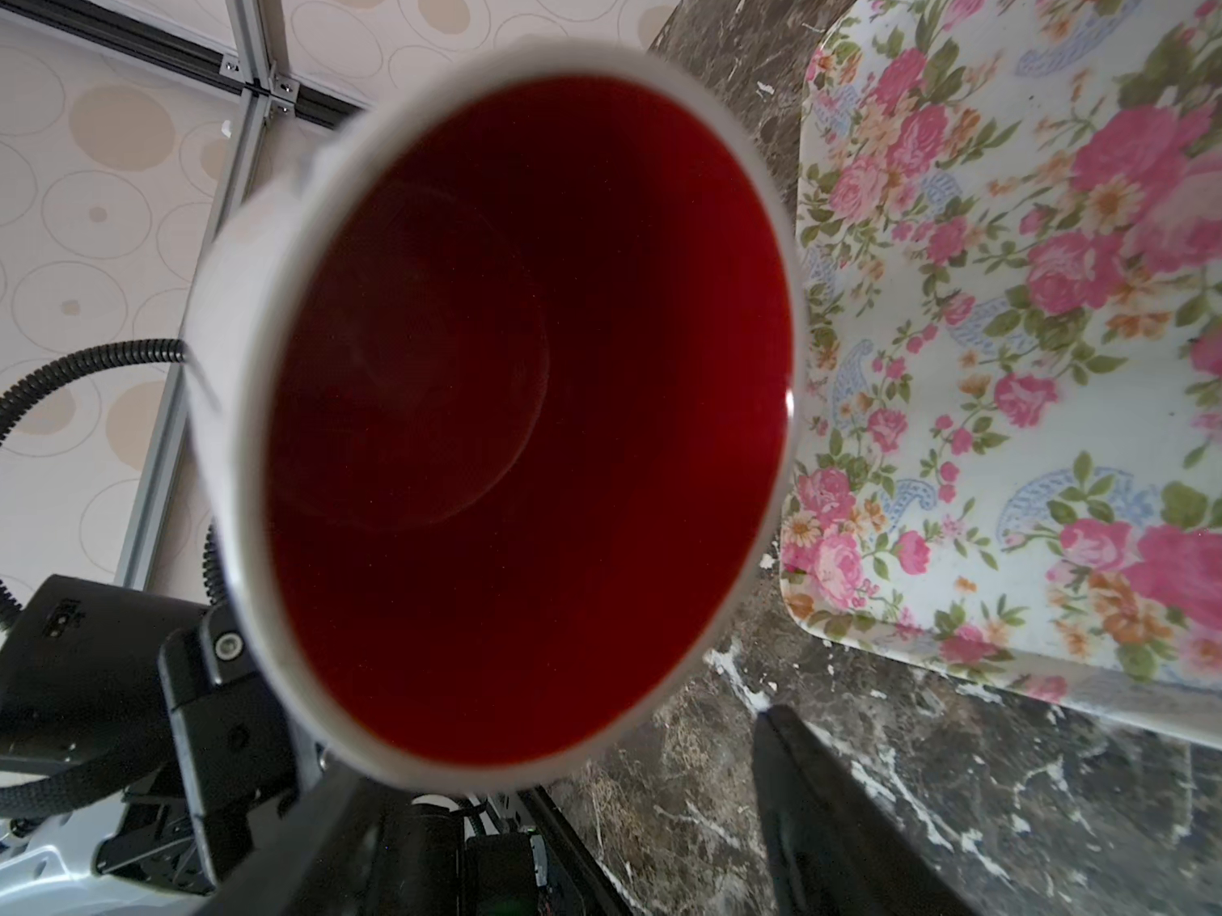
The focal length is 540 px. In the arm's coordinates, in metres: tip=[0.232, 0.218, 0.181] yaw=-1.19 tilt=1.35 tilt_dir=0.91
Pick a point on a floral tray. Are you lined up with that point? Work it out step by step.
Floral tray: at (1073, 513)
Going straight down, the gripper lands at: (1123, 742)
Gap right in the picture ≈ 0.015 m (measured parallel to the ground, though from here the point appears left of the landing spot)
Gap up in the picture ≈ 0.059 m
Picture right, in the arm's axes = (cos(yaw), sin(yaw)) = (cos(-1.19), sin(-1.19)) = (0.372, -0.928)
Picture up, in the arm's axes = (-sin(yaw), cos(yaw)) = (0.928, 0.372)
Move = gap right × picture right + gap up × picture up = 0.015 × (0.372, -0.928) + 0.059 × (0.928, 0.372) = (0.060, 0.008) m
Goal = tip + move = (0.232, 0.218) + (0.060, 0.008) = (0.292, 0.226) m
Length of the move = √(0.060² + 0.008²) = 0.061 m
Lined up (within 0.02 m)? 0.061 ≥ 0.02, so no
